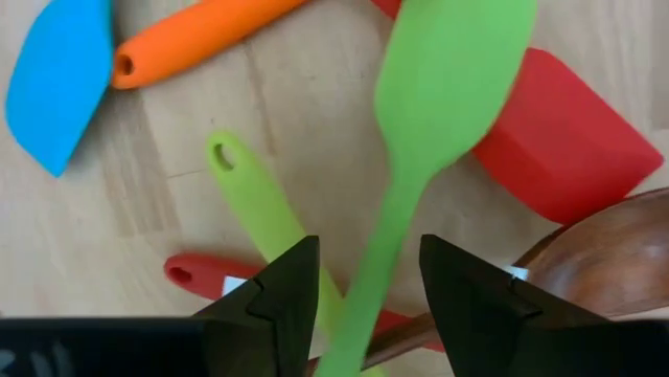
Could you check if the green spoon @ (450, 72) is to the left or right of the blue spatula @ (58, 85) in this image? Right.
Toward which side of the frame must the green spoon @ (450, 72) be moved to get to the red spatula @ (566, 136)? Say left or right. Right.
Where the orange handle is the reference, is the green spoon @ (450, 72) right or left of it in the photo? Right.
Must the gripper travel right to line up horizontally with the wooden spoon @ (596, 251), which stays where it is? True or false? True.
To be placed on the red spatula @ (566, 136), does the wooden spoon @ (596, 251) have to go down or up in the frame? Up.
